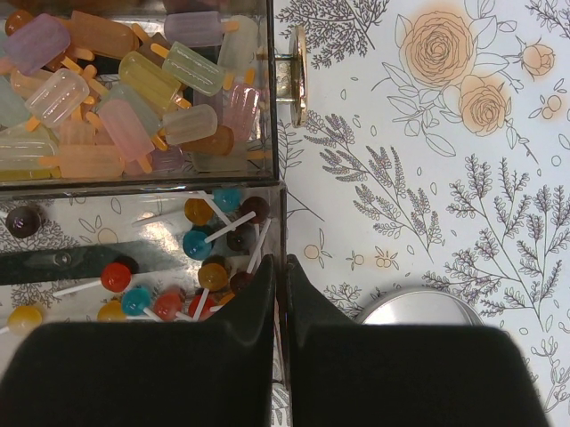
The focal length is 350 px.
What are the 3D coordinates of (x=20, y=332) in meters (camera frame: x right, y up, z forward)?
(-0.140, -0.061, 0.183)

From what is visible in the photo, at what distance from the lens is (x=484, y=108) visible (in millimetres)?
190

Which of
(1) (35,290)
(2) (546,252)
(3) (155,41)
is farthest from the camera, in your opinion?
(2) (546,252)

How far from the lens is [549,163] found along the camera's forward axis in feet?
0.653

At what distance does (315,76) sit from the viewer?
179 millimetres

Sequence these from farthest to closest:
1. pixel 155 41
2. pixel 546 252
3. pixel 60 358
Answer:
pixel 546 252 → pixel 155 41 → pixel 60 358

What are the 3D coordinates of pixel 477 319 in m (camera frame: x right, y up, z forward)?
(0.113, -0.060, 0.204)

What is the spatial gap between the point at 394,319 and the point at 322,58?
14.9cm

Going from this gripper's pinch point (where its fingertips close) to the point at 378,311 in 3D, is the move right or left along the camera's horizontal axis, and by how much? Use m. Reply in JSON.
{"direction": "right", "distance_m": 0.054}

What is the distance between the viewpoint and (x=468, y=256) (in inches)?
8.02

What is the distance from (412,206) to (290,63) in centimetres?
10.5

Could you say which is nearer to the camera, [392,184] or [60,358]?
[60,358]

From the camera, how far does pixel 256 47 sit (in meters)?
0.156

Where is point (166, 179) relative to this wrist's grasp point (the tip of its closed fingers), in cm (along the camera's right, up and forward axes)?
(-5.0, 3.6, 0.2)

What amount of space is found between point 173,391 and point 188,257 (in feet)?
0.533

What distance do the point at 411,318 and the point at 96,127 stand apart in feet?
0.635

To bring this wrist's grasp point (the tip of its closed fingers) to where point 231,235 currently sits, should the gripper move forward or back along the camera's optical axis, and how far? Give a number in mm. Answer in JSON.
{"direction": "forward", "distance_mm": 22}

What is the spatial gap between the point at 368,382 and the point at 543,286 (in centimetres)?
23.7

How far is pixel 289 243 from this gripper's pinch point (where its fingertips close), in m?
0.044

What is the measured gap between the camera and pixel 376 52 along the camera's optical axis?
0.180 m

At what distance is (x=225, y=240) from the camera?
0.174 meters

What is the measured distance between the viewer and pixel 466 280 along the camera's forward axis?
206mm

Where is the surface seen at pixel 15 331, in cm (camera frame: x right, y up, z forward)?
(-14.3, -6.0, 18.3)

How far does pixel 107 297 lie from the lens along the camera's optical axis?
0.614ft

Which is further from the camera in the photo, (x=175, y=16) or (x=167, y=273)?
(x=167, y=273)

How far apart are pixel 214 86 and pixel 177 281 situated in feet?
0.337
